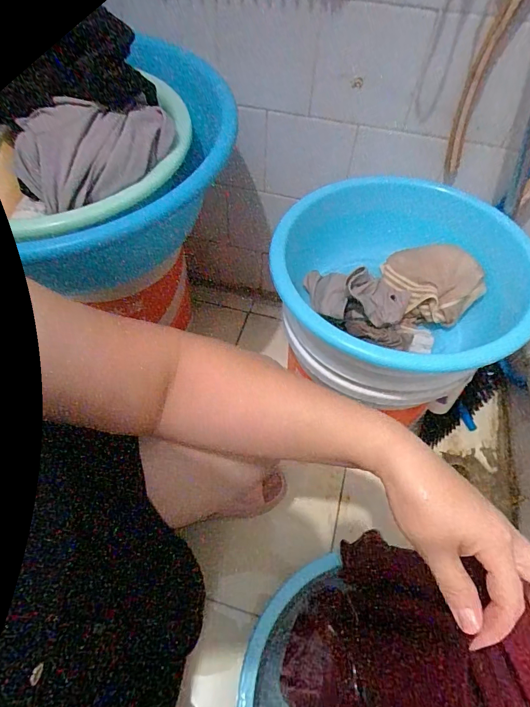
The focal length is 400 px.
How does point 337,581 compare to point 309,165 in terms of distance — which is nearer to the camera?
point 337,581

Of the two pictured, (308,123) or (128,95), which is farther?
(308,123)

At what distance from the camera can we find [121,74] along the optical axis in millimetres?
452

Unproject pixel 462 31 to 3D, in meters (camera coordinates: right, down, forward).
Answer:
(0.259, -0.422, 0.518)

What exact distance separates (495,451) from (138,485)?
706mm

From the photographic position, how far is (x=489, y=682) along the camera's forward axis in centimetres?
45.8

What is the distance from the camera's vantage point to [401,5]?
520 millimetres

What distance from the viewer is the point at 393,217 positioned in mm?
608

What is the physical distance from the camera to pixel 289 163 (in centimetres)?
78.5

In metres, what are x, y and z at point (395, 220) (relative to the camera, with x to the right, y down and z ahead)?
(0.202, -0.204, 0.611)

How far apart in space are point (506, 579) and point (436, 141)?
2.028 feet

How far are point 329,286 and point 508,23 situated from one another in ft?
1.26

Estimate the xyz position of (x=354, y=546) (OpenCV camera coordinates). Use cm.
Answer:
(12.6, 27.0, 56.0)

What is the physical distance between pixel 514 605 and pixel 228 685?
1.804 ft

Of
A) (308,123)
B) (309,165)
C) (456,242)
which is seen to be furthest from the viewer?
(309,165)

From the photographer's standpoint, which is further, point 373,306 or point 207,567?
point 207,567

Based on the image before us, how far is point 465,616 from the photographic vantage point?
0.26 metres

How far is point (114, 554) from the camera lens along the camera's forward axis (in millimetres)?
395

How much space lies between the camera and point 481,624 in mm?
255

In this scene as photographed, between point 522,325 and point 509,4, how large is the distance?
38.8 centimetres

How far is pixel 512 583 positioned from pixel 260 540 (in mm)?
543

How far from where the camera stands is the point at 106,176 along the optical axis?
45.2cm

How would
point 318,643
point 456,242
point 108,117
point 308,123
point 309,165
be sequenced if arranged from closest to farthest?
point 108,117 < point 318,643 < point 456,242 < point 308,123 < point 309,165
